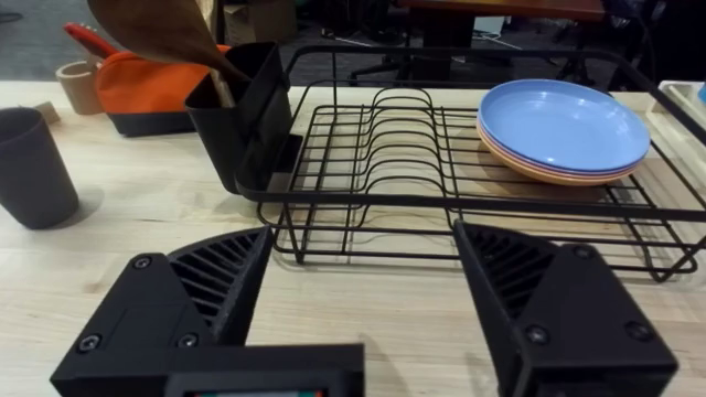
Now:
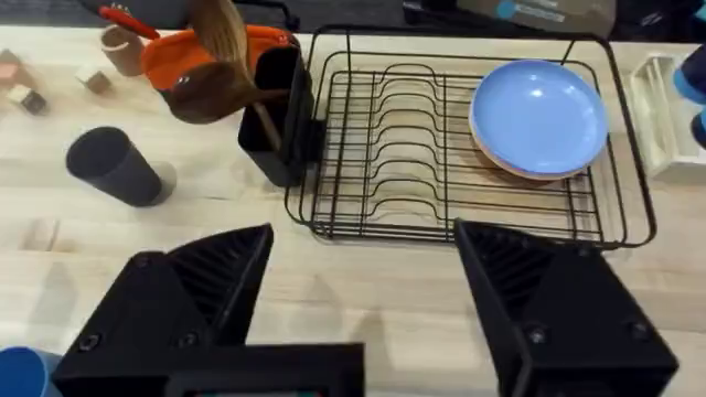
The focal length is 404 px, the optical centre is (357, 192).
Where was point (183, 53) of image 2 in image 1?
[148, 73]
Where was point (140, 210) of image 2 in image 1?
[38, 233]
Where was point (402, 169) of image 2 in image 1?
[398, 187]
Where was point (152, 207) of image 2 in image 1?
[56, 231]
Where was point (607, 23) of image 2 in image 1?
hidden
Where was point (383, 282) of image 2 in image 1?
[378, 319]
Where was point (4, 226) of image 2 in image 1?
out of view
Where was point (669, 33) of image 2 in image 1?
hidden
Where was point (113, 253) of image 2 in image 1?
out of view
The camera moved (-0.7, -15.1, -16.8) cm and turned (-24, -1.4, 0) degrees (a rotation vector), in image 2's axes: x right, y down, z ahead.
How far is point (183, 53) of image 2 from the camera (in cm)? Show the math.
Match in image 1: (148, 73)
Lens distortion: small
With the camera's turn undone = (148, 73) rotated by (24, 1.4, 0) degrees = (109, -148)
Parallax in y = -148 - 53 = -201 px
Pixels from centre = -148 - 192 = -340 px
Depth = (focal length · move down - pixels from centre · move ahead) / parallax = (404 · (-15.1) - (-340) · (-16.8)) / (-201) = (-6100.4 - 5712) / (-201) = -11812.4 / (-201) = 58.8 cm
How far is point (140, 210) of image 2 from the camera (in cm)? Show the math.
Match in image 1: (38, 233)
Lens distortion: small
With the camera's turn undone = (38, 233) rotated by (24, 1.4, 0) degrees = (39, 60)
Parallax in y = 60 - 210 = -150 px
Pixels from centre = 60 - 192 = -132 px
Depth = (focal length · move down - pixels from centre · move ahead) / parallax = (404 · (-15.1) - (-132) · (-16.8)) / (-150) = (-6100.4 - 2217.6) / (-150) = -8318 / (-150) = 55.5 cm
